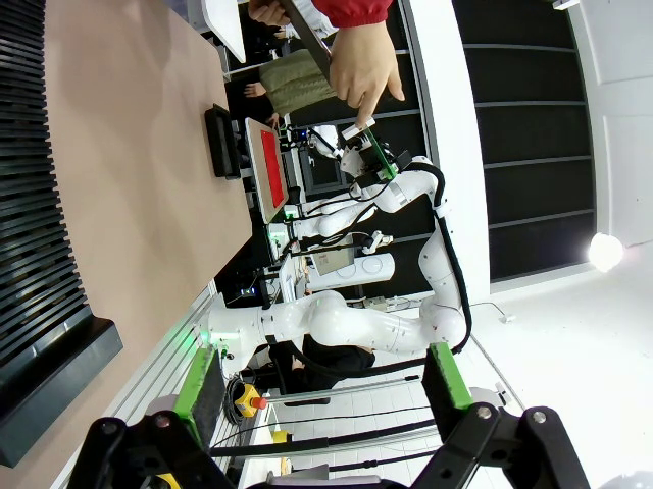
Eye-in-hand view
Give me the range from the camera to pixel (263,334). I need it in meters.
1.008
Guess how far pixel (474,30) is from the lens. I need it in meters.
4.170
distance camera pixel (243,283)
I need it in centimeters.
242.7
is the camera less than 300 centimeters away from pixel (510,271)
nope
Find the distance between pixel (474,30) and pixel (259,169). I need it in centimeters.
416.8
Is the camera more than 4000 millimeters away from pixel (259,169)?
nope
